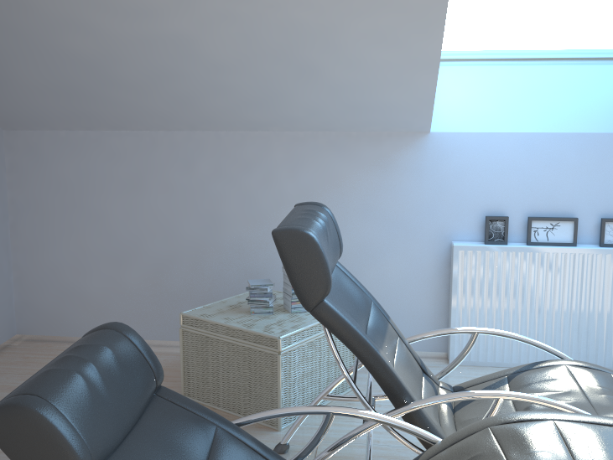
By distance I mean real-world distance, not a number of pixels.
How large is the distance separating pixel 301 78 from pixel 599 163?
1967 mm

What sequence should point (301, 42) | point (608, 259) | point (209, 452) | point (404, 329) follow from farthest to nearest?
point (404, 329) → point (608, 259) → point (301, 42) → point (209, 452)

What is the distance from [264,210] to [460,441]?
2.77m

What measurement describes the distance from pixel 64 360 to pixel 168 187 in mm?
2888

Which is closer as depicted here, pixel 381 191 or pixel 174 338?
pixel 381 191

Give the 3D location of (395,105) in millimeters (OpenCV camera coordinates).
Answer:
(529, -739, 4435)

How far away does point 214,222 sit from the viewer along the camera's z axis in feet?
16.4

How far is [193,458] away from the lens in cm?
233

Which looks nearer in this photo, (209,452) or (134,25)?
(209,452)

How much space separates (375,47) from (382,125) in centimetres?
92

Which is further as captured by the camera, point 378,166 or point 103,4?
point 378,166

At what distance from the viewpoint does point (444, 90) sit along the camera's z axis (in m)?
4.85

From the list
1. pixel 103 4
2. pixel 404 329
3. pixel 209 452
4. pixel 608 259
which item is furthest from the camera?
pixel 404 329

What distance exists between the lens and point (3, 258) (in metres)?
5.11

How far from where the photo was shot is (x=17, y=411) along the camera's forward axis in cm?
188

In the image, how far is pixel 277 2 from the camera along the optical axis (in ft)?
11.5

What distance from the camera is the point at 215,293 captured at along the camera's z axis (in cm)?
510

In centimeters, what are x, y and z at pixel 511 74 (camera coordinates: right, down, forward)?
(133, -101, 484)

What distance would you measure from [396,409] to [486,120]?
2.53m

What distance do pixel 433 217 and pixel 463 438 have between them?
2537mm

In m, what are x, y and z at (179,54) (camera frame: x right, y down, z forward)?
(-0.69, -0.95, 3.99)

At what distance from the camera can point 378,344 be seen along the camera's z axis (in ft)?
10.1

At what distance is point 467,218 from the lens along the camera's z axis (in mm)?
4819
